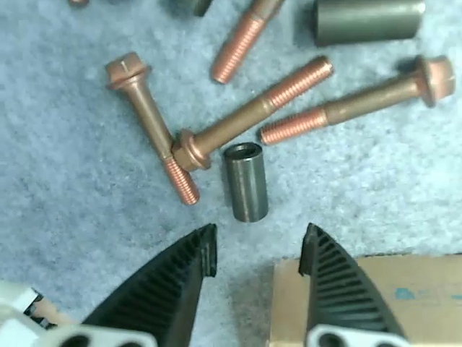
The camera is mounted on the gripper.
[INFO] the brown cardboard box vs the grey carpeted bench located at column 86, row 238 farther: grey carpeted bench
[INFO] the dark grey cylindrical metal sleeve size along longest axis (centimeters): 4
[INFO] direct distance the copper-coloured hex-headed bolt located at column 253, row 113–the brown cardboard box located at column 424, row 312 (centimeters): 11
